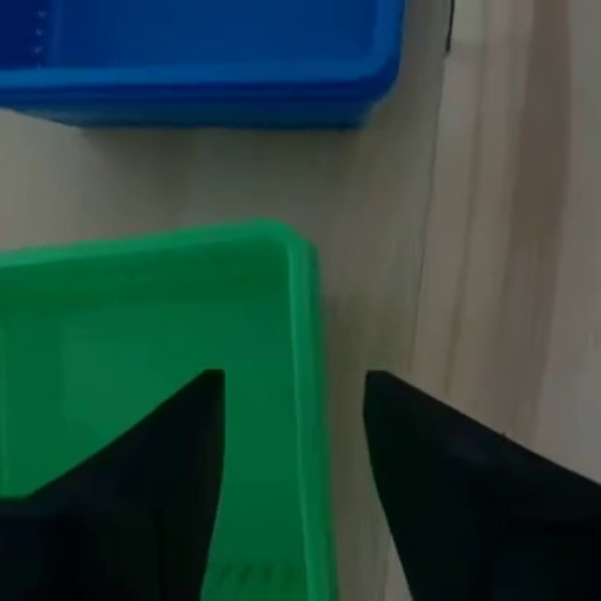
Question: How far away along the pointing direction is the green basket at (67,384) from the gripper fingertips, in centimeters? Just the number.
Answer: 8.6

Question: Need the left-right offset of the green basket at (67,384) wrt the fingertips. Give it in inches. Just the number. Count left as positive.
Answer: 3.2

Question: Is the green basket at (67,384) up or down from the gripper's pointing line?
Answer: down

